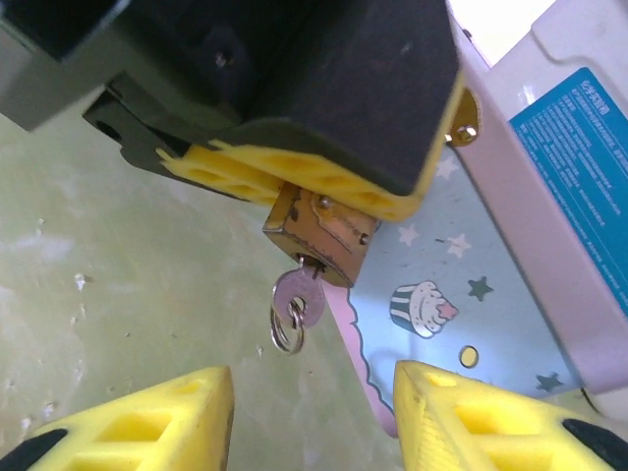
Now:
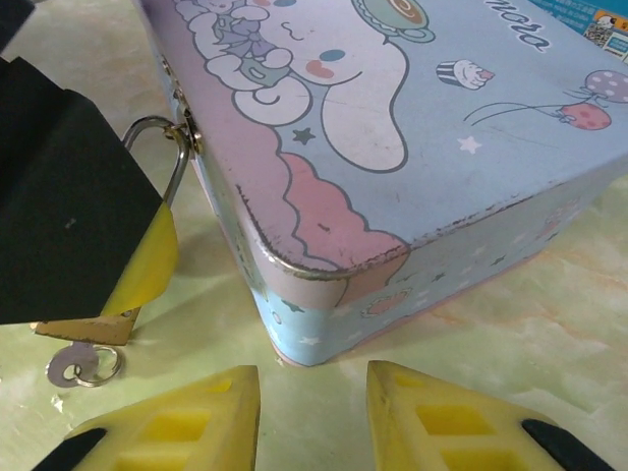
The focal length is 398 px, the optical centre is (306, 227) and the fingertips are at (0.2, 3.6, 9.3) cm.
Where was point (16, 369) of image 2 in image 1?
[56, 232]
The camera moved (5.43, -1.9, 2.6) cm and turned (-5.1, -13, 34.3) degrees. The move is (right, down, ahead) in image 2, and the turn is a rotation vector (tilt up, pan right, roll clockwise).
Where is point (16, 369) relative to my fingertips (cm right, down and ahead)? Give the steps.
Match in image 1: (56, 232)
Lens distortion: small
Without the rotation = (56, 232) rotated by (5.1, 13, -34.3) degrees = (196, 300)
Disparity in x = 196 − 16 = 180 px
Pixels from centre = 196 − 306 = -110 px
Depth = (focal length × move right − pixels from centre × move ahead) / disparity = (398 × 5.43 − (-110) × 2.6) / 180 = (2161.14 − (-286)) / 180 = 2447.14 / 180 = 13.6 cm
Right of the camera = (x − centre x) × depth / focal length = (16 − 306) × 13.6 / 398 = -9.9 cm
Down from the camera = (y − centre y) × depth / focal length = (369 − 227) × 13.6 / 398 = 4.9 cm
From the fingertips = (right, down, depth) − fingertips = (-9.9, 4.9, 13.6) − (0.2, 3.6, 9.3) = (-10.1, 1.3, 4.3) cm
Would the fingertips close on that exact spot? no
